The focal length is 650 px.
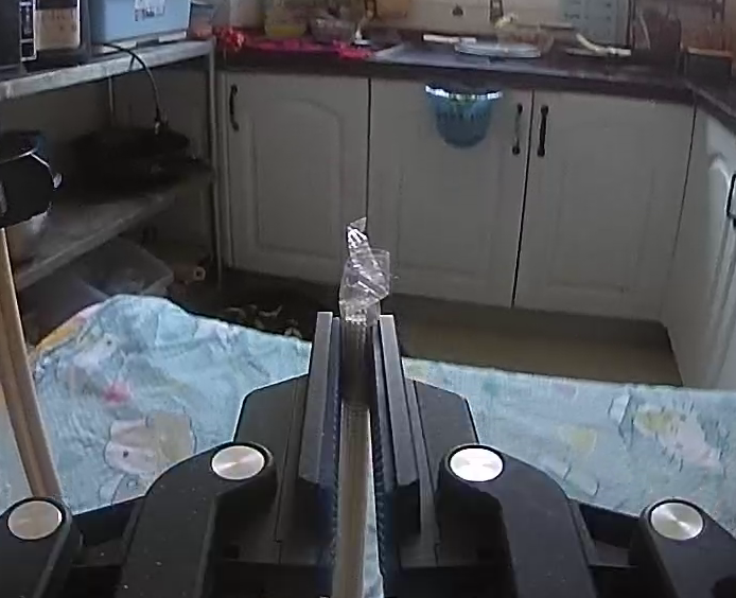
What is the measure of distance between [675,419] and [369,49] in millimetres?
1366

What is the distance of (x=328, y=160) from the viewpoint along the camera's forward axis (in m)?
1.688

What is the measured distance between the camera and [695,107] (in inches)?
54.61

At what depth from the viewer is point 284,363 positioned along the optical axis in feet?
2.068

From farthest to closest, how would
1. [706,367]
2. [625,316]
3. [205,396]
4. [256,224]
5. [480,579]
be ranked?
1. [256,224]
2. [625,316]
3. [706,367]
4. [205,396]
5. [480,579]

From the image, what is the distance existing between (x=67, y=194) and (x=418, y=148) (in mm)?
886

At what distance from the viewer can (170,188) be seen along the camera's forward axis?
1.560 m

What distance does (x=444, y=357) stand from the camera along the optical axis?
64.64 inches

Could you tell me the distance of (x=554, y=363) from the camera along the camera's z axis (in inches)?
62.91

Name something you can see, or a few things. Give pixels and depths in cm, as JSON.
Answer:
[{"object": "light blue cartoon cloth", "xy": [625, 434], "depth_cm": 52.2}]

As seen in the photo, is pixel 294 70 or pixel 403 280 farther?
pixel 403 280

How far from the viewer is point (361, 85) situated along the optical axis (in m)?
1.575

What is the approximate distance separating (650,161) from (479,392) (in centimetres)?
114.1

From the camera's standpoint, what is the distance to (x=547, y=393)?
58.2 cm

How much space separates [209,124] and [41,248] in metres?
0.668

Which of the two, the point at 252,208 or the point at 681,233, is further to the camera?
the point at 252,208

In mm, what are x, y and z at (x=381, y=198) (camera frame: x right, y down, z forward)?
(35, -262, 1697)

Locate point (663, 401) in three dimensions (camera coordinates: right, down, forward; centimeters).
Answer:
(27.1, 10.4, 55.7)
